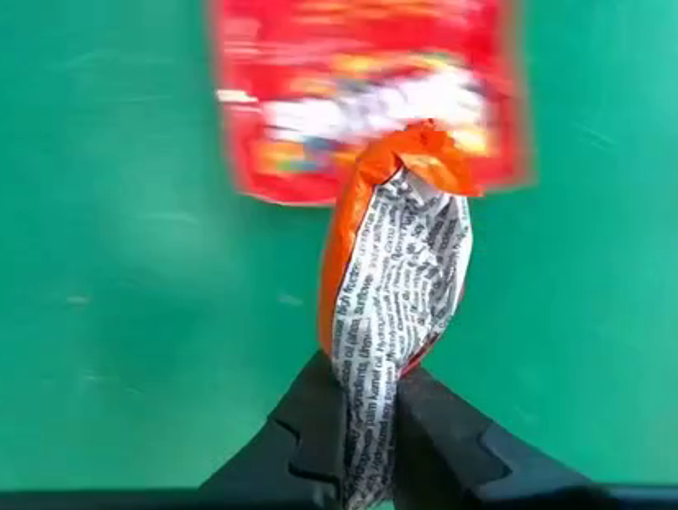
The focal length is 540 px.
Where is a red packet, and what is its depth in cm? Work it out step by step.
Location: (338, 68)
Opposite edges: (220, 102), (519, 102)
Size in pixels = 519 - 220 = 299 px
Real size ≈ 8.6 cm
Distance from the camera = focal length × real size / size in pixels = 540 × 8.6 / 299 = 15.5 cm
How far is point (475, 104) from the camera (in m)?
0.150
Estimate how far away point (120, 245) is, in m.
0.155
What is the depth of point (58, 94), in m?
0.149
